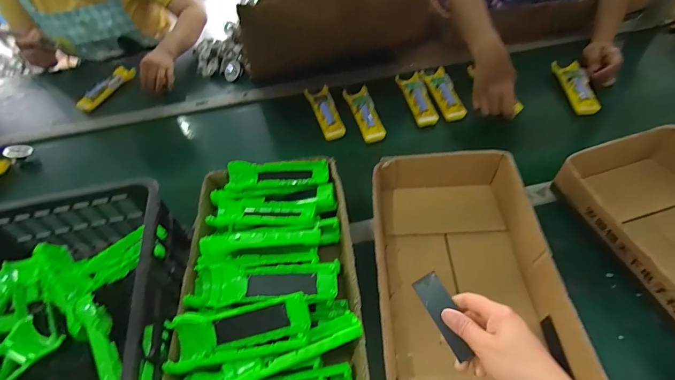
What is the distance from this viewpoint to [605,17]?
2.851 ft

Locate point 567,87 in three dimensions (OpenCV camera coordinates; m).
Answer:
(0.521, -0.232, 0.813)

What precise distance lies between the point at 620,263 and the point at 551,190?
15.3 cm

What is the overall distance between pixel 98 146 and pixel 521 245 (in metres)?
1.025

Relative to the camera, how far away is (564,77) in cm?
83.1

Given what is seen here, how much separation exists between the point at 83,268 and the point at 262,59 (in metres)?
0.548

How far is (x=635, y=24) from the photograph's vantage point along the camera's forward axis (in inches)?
39.93

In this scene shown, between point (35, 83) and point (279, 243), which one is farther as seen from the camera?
point (35, 83)

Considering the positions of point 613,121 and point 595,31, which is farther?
point 613,121

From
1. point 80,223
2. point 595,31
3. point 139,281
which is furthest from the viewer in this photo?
point 595,31

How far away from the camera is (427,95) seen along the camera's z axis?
809 mm

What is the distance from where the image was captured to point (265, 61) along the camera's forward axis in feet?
2.733

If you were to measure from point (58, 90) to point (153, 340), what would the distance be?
946mm

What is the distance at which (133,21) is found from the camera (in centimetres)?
108.2

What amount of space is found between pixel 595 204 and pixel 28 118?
1.331 m

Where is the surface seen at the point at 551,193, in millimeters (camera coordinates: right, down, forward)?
(376, 6, 631)

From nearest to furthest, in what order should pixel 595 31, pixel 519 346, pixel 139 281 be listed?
pixel 519 346 < pixel 139 281 < pixel 595 31

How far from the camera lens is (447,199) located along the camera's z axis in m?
0.634

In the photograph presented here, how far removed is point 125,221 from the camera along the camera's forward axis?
0.583 meters

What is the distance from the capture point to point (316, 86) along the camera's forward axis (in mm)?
932

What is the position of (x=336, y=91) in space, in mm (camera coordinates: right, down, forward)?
(-3, -239, 872)

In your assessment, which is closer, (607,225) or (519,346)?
(519,346)

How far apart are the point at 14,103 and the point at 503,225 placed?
127.7 cm
